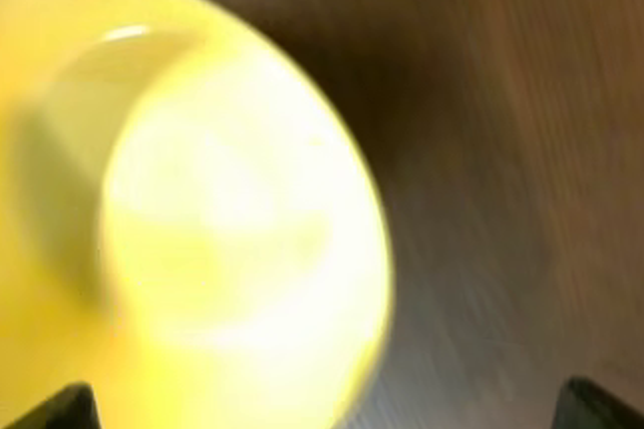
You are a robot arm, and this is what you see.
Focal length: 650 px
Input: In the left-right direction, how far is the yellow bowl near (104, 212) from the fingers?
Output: Estimate: 6.5 cm to the left.
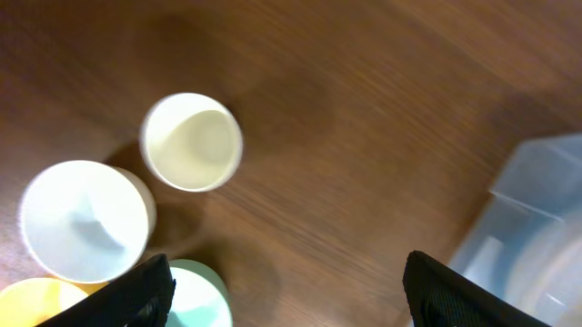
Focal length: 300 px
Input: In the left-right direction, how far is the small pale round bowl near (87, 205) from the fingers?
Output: Estimate: 22.1 cm to the left.
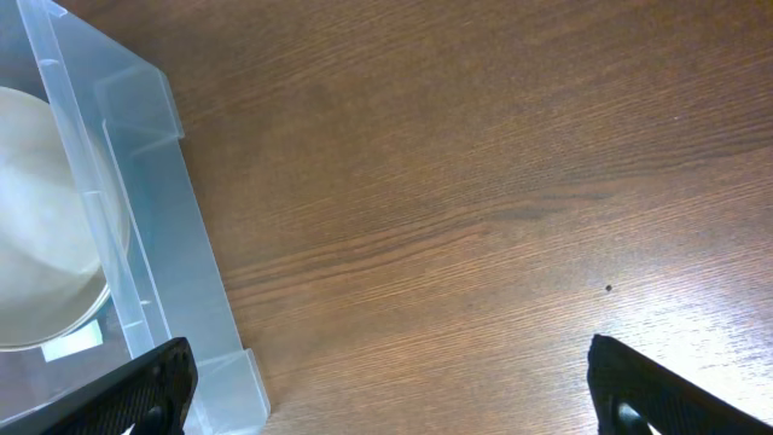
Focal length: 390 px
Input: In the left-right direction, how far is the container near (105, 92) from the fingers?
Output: Estimate: 26.0 cm to the left.
